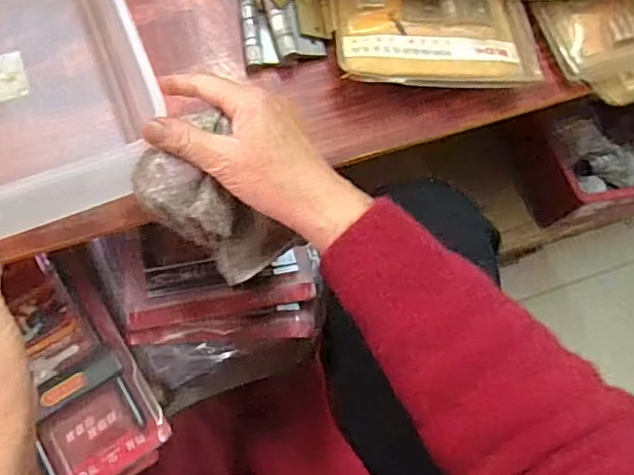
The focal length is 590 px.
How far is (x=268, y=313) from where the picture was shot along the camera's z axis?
23.68 inches

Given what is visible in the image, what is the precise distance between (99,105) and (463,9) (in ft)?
1.04

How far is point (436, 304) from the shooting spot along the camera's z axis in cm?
34.5

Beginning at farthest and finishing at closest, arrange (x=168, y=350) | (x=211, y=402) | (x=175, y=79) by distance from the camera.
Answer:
(x=211, y=402), (x=168, y=350), (x=175, y=79)

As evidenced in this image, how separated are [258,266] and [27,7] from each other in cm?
31.5

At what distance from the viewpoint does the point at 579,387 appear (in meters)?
0.34

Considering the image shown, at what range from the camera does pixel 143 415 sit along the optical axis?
567 mm

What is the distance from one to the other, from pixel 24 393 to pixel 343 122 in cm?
31.8

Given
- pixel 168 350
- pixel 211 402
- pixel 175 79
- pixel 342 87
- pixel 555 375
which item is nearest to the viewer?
pixel 555 375

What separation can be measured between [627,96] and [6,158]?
20.14 inches

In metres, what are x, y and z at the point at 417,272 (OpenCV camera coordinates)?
(0.055, 0.019, 0.347)

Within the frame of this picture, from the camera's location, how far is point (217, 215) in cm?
37.6

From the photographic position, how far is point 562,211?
72.2 centimetres

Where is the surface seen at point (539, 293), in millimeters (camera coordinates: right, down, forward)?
(342, 83, 998)

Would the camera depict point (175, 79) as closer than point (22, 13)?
Yes

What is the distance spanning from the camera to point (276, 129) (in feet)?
1.17

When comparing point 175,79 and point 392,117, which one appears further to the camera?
point 392,117

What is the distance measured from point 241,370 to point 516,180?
1.430 feet

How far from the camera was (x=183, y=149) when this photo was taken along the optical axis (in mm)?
354

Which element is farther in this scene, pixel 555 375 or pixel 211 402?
pixel 211 402

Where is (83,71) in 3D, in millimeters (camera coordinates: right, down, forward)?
(-197, -140, 467)

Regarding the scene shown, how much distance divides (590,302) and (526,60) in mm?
640

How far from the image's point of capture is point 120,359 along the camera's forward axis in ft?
1.89
